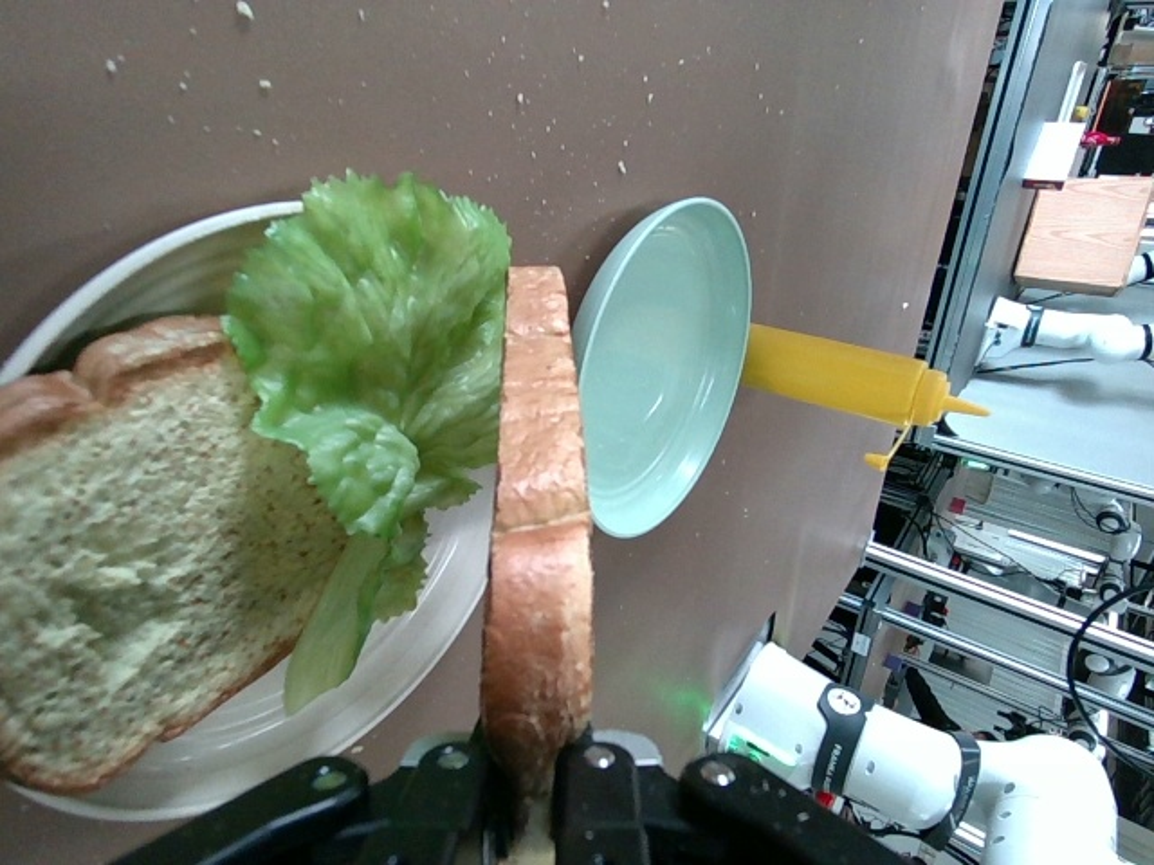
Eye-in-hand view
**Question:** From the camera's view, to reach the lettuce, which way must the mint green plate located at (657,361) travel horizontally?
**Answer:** Left.

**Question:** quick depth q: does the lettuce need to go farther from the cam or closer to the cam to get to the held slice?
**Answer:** Closer.

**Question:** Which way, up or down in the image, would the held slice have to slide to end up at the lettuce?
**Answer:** Up.

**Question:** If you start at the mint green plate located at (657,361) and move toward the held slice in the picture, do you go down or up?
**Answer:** Down.

